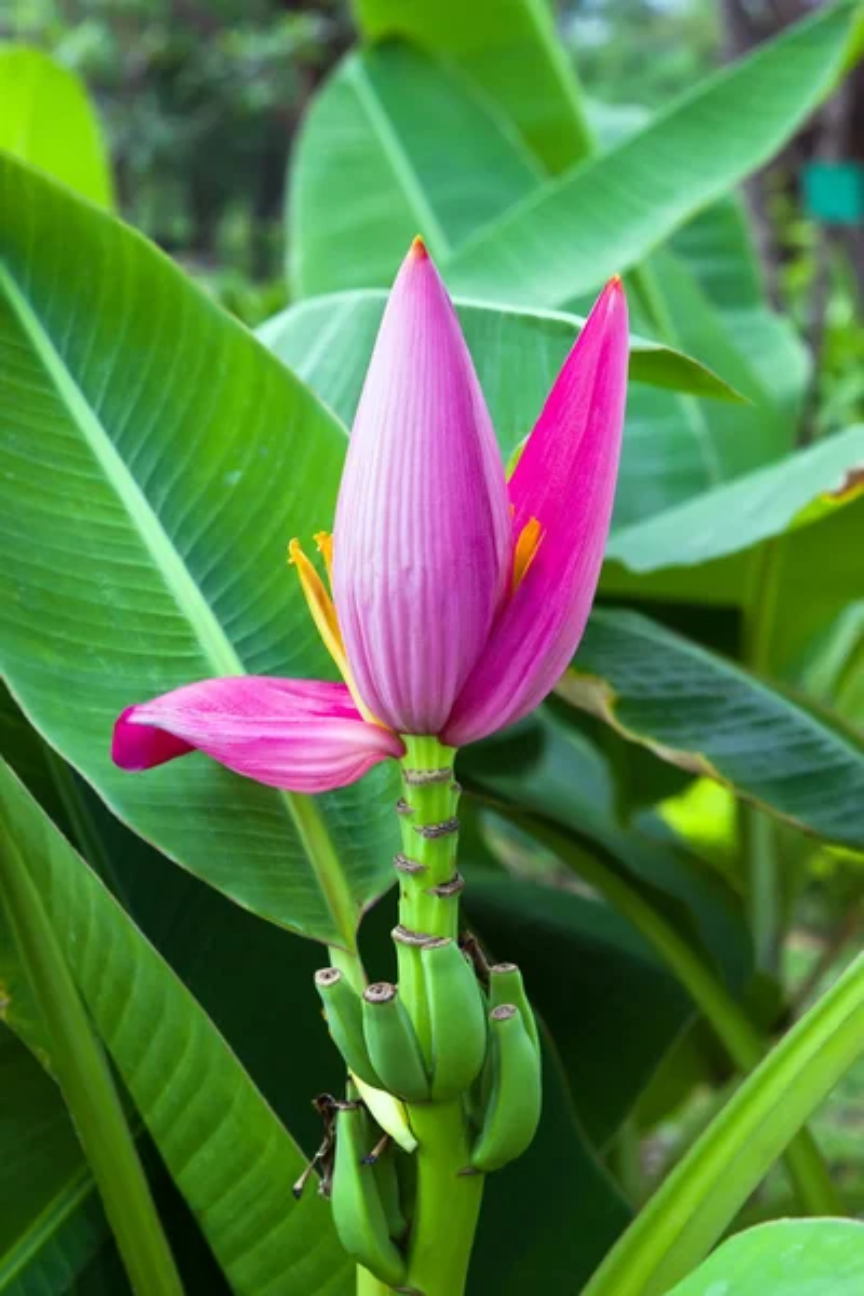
Judging by the image, how wide do you think the green banana cluster at [428, 1076] is? Report lengths in millimeters. A rough figure will do. Tell me briefly.

Around 66 mm across.

From where this photo was taken, how far away is the small green banana at [361, 1202]? Report lengths in millimeters. A rough figure will do. Tell me briefly.

About 599 mm.

How long is the small green banana at [361, 1202] at its longest point? Report lengths in millimeters. A rough figure will do. Tell me briefly.

around 57 mm

What's the distance to the green banana cluster at [428, 1076] from the camera position? Report lengths in millimeters. A rough figure will do. Tell me briefly.

I'd say 584 mm.

Distance of the flower stem at [437, 1117] from the lens? Report lengths in millimeters. A rough figure will do. Tell me briefly.

About 597 mm.

